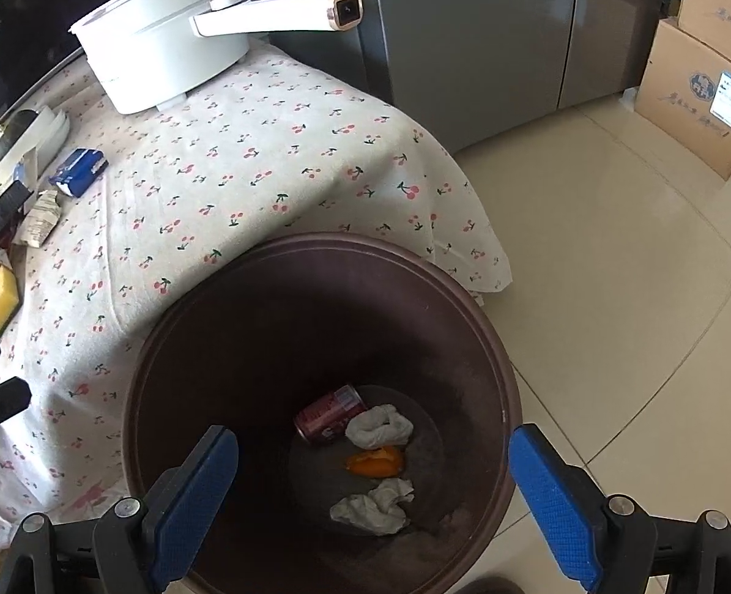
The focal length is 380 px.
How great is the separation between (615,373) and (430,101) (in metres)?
0.481

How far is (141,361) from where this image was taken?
0.231m

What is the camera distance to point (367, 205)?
0.953ft

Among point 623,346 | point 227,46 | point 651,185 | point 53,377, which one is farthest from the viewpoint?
point 651,185

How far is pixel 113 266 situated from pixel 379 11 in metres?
0.401

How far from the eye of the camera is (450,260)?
0.376 metres

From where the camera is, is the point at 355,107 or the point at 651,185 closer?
the point at 355,107

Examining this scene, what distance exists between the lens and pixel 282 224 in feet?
0.823

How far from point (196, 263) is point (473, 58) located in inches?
19.83

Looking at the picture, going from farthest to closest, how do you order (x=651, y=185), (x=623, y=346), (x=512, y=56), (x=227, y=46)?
(x=651, y=185), (x=512, y=56), (x=623, y=346), (x=227, y=46)

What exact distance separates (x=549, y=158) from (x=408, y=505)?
2.185 ft

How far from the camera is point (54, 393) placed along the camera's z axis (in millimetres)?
201

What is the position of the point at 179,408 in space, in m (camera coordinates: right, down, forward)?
(-0.150, 0.087, 0.266)

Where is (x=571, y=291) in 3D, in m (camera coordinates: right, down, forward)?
(0.313, -0.013, 0.514)

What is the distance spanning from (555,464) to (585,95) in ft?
2.993

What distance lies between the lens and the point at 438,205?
13.15 inches

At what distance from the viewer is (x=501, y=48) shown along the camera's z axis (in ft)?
1.579

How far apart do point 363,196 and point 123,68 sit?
0.362 metres

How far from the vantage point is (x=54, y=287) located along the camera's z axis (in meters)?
0.251

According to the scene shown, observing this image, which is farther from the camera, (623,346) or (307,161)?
(623,346)

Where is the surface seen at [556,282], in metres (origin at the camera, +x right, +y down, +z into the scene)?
(0.291, -0.027, 0.524)

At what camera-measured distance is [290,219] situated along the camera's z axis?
0.252 meters

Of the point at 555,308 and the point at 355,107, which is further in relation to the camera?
the point at 555,308
